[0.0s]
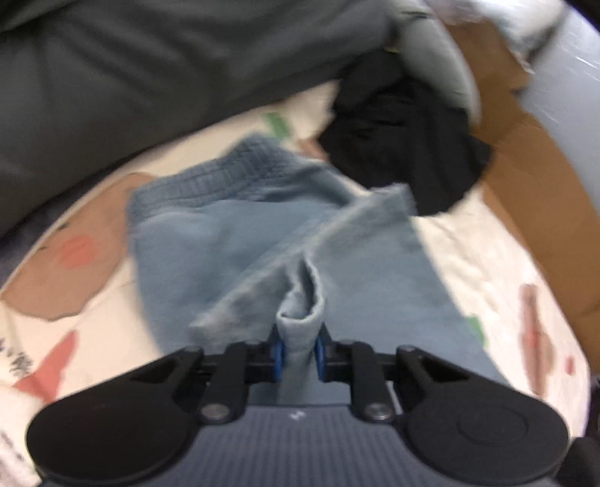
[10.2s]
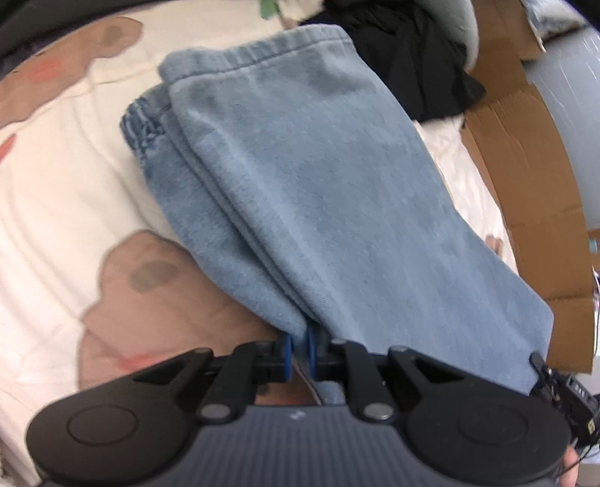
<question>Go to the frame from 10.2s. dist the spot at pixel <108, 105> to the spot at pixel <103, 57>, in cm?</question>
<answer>Approximately 6.4 cm.</answer>
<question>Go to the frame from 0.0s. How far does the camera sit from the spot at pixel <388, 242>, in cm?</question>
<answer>I'd estimate 24.3 cm.</answer>
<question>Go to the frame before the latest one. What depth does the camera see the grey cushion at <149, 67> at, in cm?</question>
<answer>That's 17.9 cm.</answer>
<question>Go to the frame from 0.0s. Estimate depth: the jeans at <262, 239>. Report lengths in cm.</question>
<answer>That's 21.1 cm.</answer>
